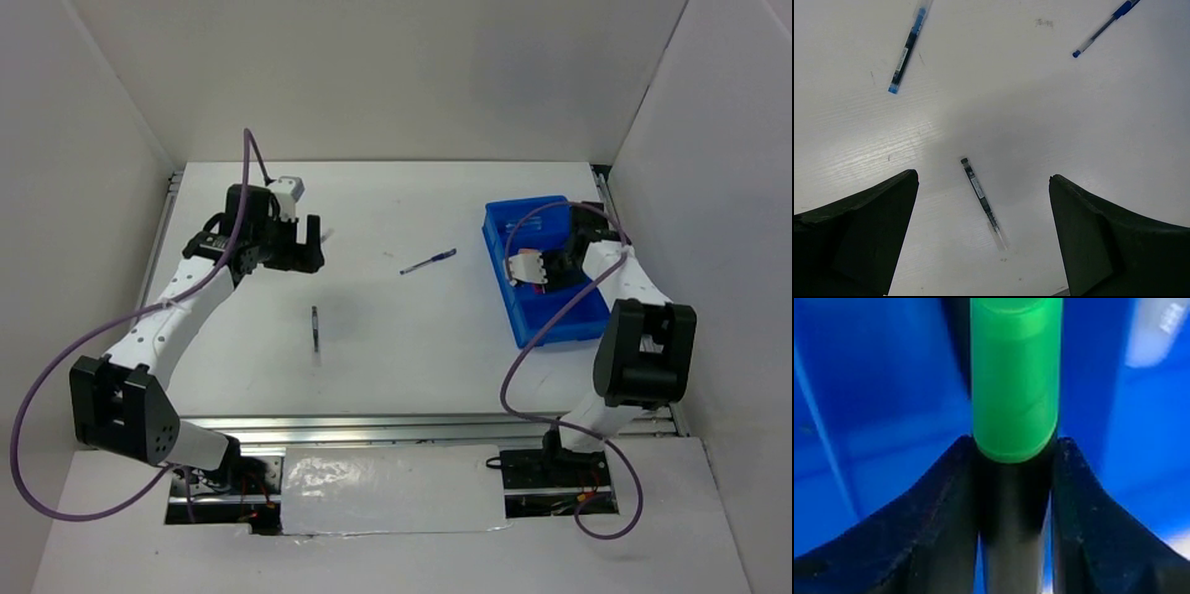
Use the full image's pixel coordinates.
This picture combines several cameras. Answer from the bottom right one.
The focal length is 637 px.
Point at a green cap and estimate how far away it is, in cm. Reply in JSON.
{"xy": [1017, 348], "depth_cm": 10.5}
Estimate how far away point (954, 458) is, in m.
0.124
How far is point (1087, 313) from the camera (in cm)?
19.2
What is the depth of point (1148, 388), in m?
0.261
